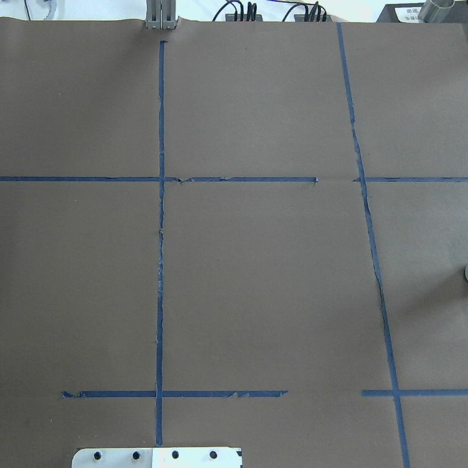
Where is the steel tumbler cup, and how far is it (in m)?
(429, 12), 1.079 m
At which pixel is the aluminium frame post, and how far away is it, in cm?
(160, 14), 99.2 cm
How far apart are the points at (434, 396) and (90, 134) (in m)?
0.79
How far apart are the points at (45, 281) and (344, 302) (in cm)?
54.5
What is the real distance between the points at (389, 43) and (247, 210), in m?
0.54
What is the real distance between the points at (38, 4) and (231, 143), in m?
0.69
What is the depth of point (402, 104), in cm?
96.7
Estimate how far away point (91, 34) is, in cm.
102.5
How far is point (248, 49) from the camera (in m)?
1.01
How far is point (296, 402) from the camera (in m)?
0.76
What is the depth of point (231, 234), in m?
0.86
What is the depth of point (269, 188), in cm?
89.2
